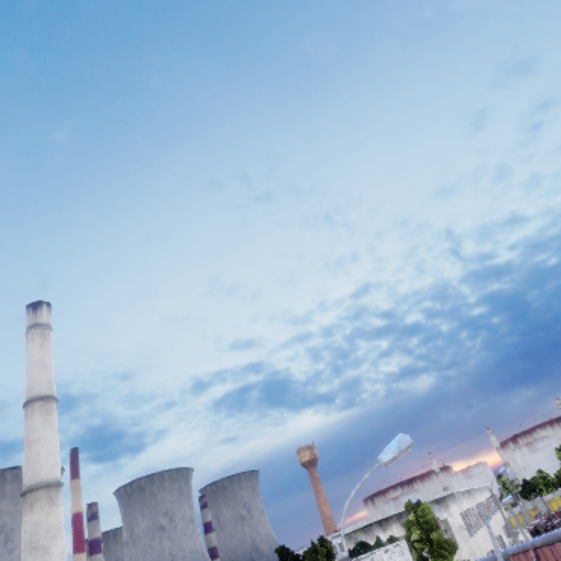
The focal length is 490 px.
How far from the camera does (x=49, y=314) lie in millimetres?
42669

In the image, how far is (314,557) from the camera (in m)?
44.3

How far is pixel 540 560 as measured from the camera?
26.0m

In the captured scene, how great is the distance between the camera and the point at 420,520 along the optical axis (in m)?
41.6

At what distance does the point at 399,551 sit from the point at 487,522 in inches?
301

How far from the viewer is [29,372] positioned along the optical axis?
39559mm

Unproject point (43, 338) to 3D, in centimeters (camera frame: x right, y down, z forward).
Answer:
(-1948, 438, 4103)

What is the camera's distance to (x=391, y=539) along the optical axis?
4308 centimetres

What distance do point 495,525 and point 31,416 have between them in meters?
75.3

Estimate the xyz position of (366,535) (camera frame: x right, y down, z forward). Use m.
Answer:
(9.71, 28.20, 59.23)

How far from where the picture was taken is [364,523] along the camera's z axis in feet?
194

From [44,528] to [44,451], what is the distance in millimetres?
4885

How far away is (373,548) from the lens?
42.1 meters

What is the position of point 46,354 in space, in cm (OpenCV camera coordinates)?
(-1892, 552, 4055)

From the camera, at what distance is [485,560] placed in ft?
116
